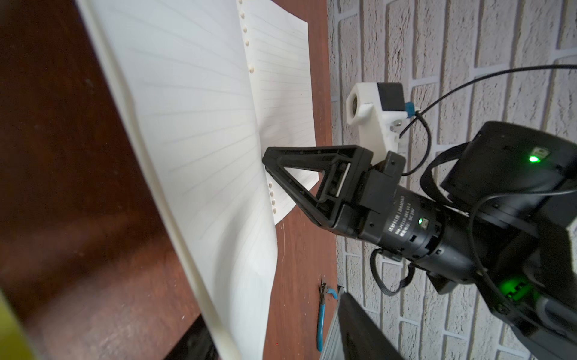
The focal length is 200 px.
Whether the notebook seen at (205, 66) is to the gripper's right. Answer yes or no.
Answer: No
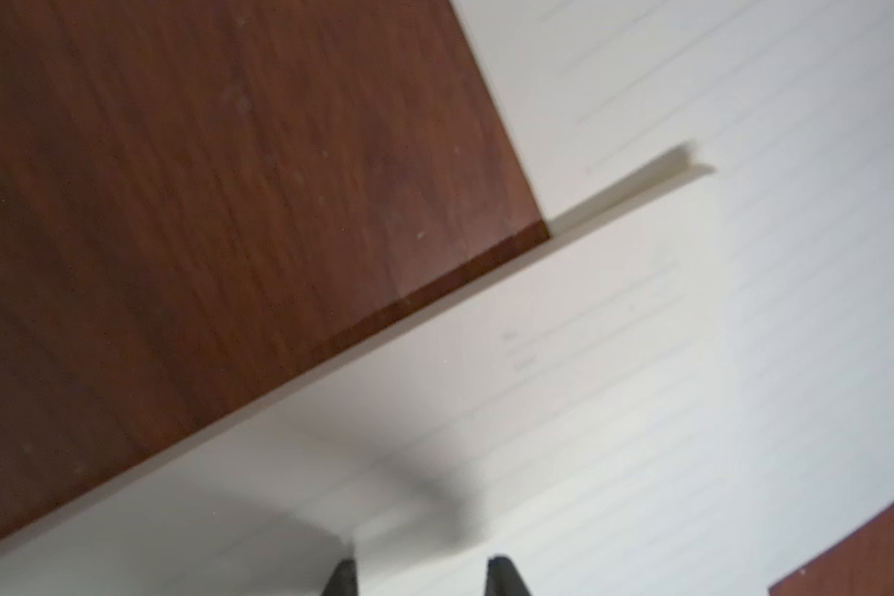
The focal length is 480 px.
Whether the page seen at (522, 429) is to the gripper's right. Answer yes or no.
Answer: Yes
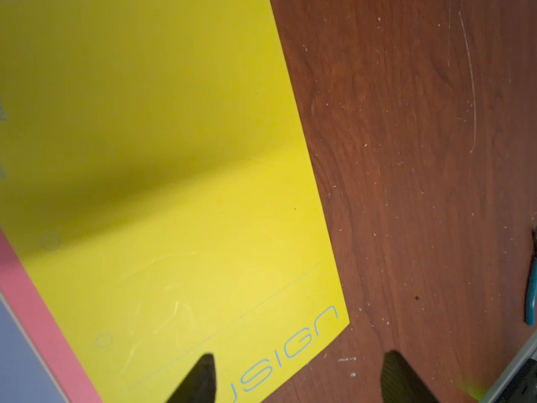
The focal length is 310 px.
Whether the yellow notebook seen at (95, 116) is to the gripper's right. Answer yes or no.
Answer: No
